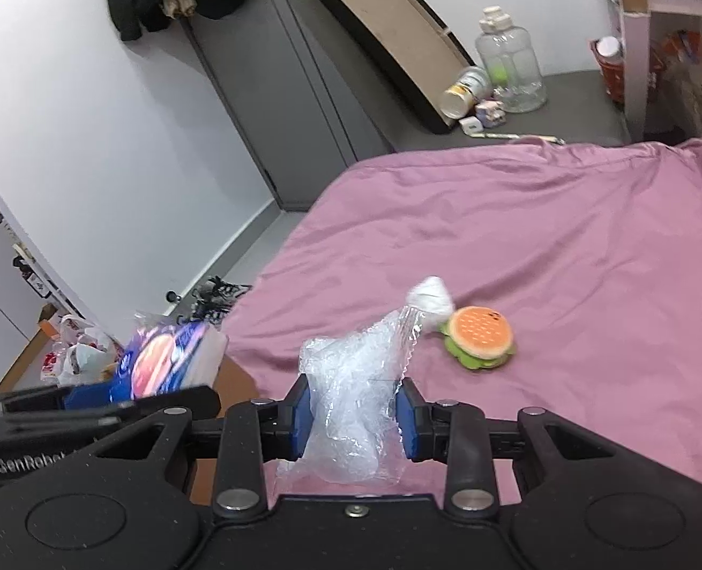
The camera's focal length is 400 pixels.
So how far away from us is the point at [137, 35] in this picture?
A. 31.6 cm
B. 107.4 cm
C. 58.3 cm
B.
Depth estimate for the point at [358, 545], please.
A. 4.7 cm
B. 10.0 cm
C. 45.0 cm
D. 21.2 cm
A.
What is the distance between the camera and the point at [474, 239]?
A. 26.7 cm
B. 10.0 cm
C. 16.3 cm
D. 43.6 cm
D.
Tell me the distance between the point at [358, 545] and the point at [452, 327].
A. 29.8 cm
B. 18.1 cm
A.
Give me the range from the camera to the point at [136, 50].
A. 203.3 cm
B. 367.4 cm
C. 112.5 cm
C.
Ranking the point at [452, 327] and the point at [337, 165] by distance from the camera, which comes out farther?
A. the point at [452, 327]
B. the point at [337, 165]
B.
